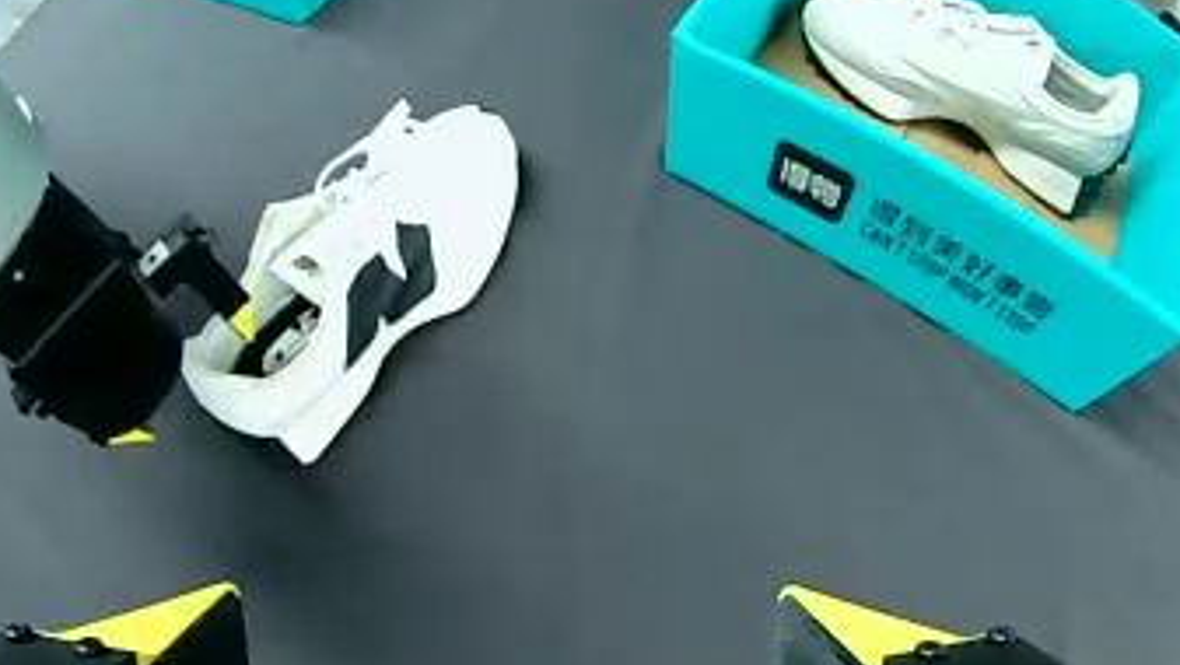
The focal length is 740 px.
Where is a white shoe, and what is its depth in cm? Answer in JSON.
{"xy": [393, 243], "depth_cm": 46.9}
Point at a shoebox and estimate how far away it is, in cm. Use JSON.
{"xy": [1076, 302], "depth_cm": 34.8}
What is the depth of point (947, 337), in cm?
45.5
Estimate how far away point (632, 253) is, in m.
0.515
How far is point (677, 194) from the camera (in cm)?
53.0
